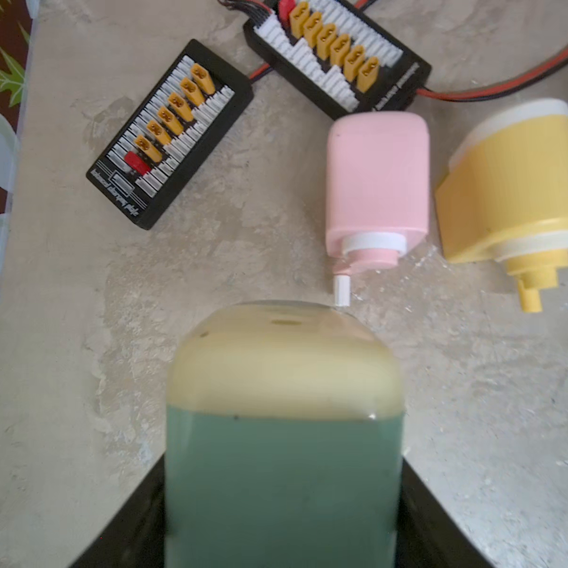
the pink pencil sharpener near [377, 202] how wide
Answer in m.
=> 0.053m
